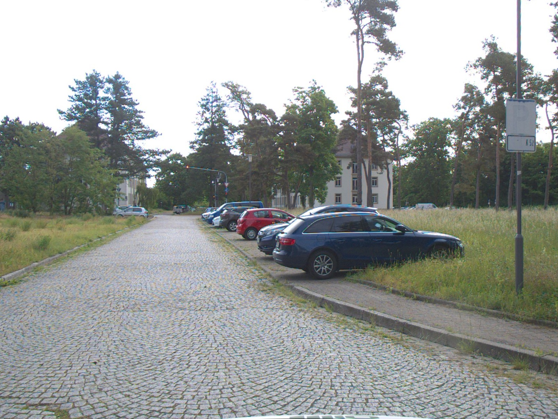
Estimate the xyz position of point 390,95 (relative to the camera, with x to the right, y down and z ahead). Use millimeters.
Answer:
(14896, -14586, 74732)

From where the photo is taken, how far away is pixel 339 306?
911 centimetres

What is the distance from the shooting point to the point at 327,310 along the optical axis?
30.0 ft

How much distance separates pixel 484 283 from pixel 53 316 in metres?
6.70

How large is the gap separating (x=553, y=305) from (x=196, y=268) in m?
9.68

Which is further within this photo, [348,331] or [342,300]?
[342,300]

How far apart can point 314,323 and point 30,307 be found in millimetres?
4917

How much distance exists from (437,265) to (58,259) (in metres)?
12.8

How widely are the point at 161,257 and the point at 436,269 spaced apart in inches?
405

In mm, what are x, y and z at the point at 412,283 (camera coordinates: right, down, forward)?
(2383, 1255, 9955)

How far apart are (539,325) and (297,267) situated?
20.5 ft

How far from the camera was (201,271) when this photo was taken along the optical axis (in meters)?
14.5

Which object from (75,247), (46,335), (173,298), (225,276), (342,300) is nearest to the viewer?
(46,335)

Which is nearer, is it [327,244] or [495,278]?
[495,278]

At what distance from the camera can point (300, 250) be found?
41.5 feet

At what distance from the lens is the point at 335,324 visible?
7784 mm

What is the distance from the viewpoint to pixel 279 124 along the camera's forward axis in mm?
71681

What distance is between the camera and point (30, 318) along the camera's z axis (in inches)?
334

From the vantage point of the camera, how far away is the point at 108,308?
30.4 ft

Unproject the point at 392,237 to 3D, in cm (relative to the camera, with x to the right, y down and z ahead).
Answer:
(262, 61, 1286)

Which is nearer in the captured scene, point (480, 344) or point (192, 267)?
point (480, 344)

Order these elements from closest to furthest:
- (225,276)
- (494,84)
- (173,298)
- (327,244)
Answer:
(173,298) < (327,244) < (225,276) < (494,84)

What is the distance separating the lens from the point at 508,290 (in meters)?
8.28
